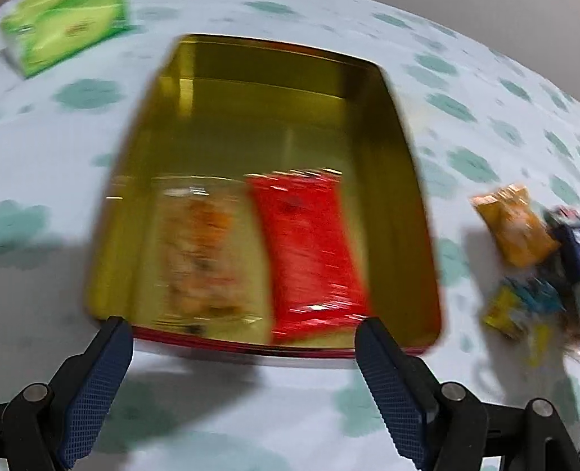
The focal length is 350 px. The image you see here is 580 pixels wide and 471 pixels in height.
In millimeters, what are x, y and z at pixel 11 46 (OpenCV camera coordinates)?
(-279, -198, 229)

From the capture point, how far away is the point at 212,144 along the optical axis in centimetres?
24.7

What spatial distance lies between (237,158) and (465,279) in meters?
0.194

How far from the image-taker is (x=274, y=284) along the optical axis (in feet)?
0.638

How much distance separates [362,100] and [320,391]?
0.242 metres

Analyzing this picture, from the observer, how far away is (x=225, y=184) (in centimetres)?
21.4

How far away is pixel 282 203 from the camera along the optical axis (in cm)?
21.6

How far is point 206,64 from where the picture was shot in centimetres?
26.2

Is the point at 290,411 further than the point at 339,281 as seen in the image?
No

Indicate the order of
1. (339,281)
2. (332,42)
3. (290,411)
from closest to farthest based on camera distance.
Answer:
(290,411), (339,281), (332,42)

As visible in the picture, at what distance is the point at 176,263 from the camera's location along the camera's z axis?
0.177m

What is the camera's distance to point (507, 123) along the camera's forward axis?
37.5 cm

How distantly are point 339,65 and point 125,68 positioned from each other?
199 mm

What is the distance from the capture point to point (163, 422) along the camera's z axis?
0.502 ft

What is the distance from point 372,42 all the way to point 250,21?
0.517 feet

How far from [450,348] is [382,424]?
71mm

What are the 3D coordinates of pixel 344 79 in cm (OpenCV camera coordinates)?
(5.1, -13.6, 28.1)

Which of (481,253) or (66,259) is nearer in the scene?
(66,259)

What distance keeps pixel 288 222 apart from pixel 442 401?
15.0cm

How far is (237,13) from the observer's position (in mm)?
364

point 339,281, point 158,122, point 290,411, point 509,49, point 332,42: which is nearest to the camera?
point 290,411

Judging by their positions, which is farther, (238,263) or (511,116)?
(511,116)

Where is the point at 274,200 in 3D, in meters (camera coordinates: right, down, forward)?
(-0.009, -0.022, 0.216)
